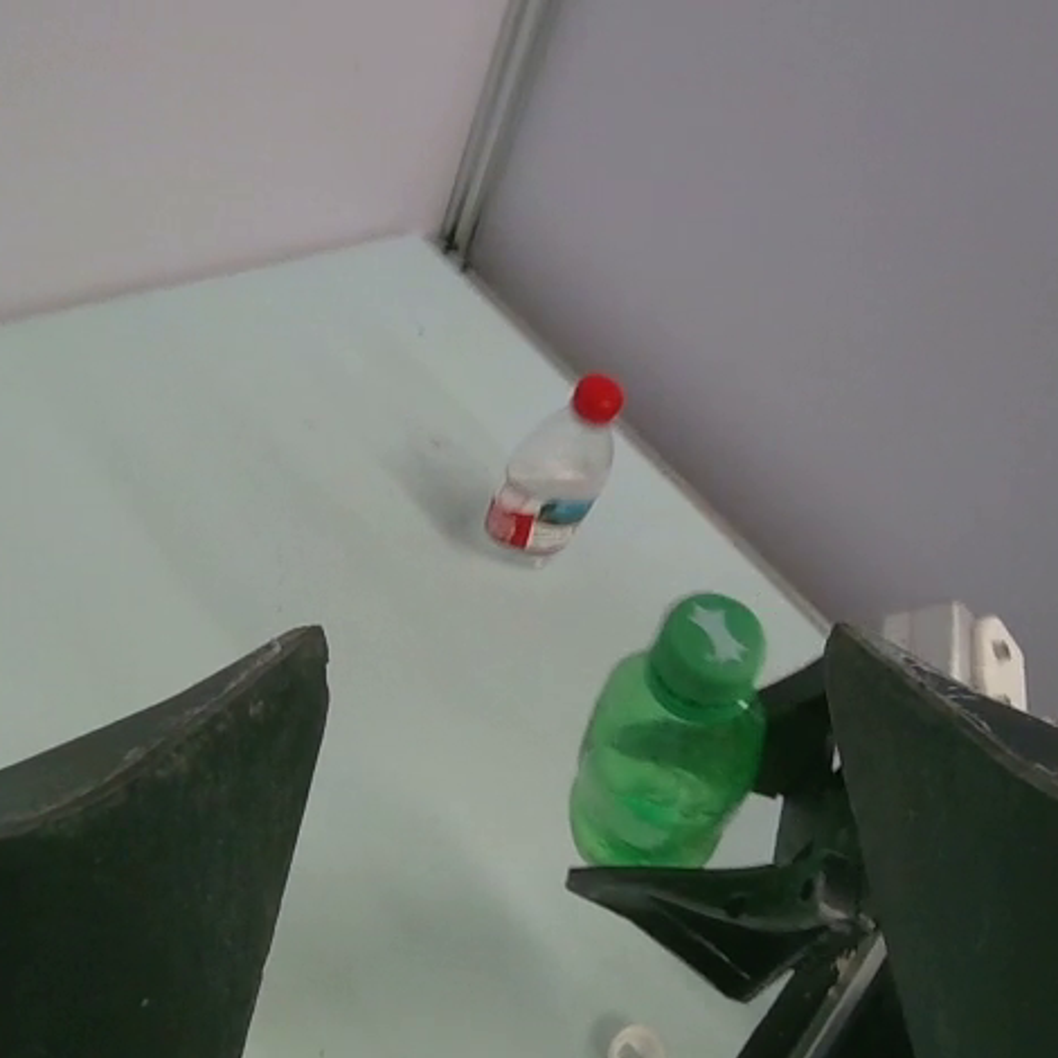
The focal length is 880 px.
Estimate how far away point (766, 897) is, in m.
0.28
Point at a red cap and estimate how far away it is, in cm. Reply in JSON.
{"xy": [595, 392], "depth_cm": 56.7}
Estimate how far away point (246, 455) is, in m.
0.64
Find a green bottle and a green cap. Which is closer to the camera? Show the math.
Green bottle: pixel (671, 752), depth ≈ 26.2 cm
Green cap: pixel (705, 658), depth ≈ 23.7 cm
Compare the depths: 23.7 < 26.2
Closer to the camera: green cap
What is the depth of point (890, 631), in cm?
27.1
